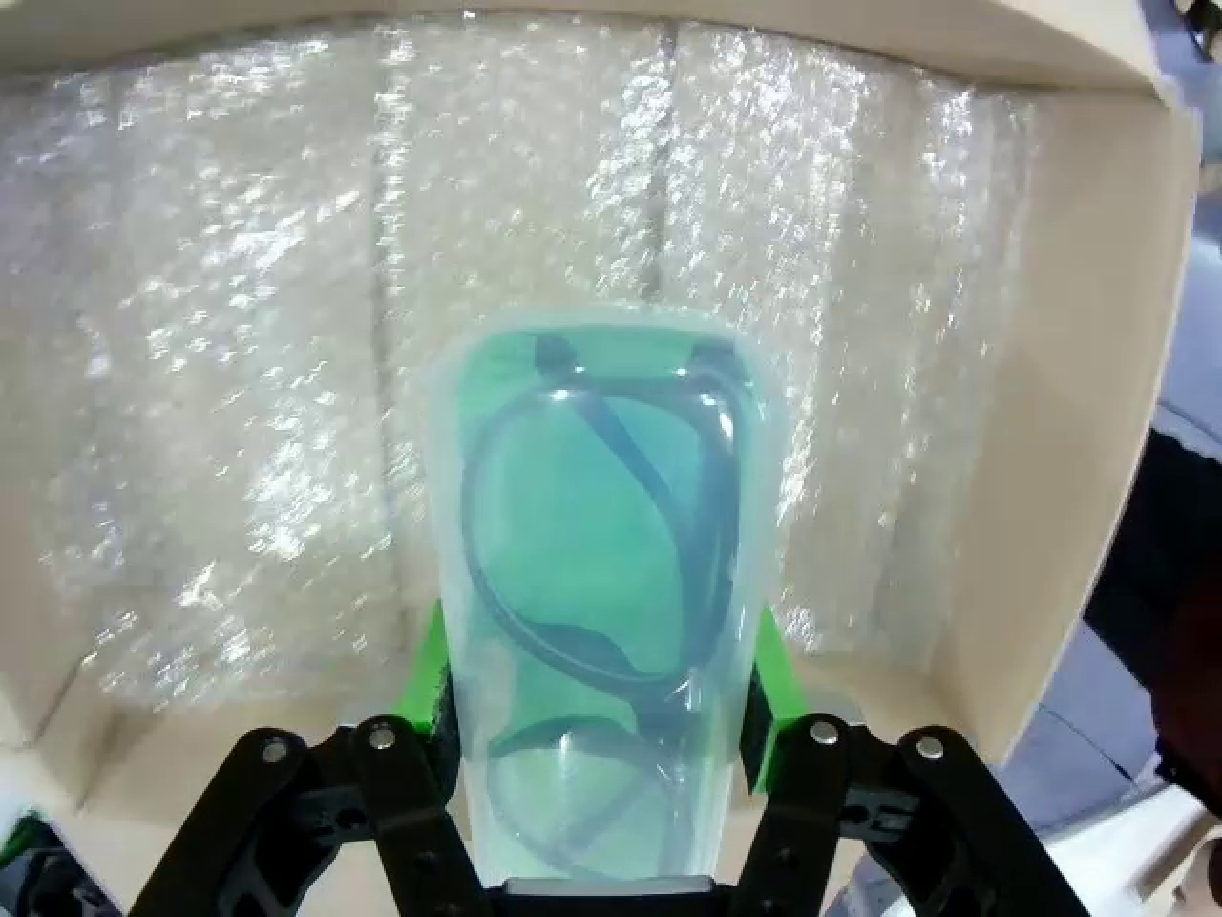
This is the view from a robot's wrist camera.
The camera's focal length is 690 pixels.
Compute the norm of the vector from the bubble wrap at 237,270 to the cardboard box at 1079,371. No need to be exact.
Approximately 28 centimeters.

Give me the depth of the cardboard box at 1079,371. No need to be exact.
Approximately 19 centimeters.

